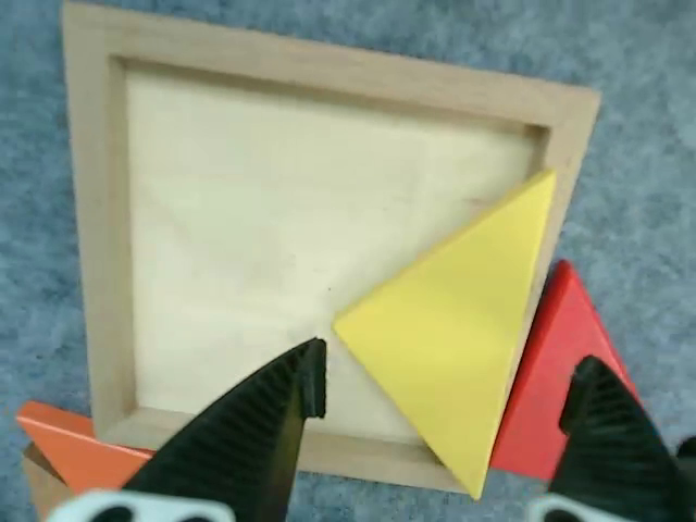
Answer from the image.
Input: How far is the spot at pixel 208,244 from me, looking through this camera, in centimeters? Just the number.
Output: 13.3
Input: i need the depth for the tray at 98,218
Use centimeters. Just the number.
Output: 12.5
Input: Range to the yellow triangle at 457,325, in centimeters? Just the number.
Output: 13.1
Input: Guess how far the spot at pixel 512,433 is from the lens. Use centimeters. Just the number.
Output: 14.4
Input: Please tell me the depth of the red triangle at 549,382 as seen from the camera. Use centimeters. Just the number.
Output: 13.8
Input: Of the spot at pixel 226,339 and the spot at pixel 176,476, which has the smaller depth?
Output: spot at pixel 176,476
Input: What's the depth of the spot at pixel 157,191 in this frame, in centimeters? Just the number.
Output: 12.7
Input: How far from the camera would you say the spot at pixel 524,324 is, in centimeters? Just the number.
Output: 13.0
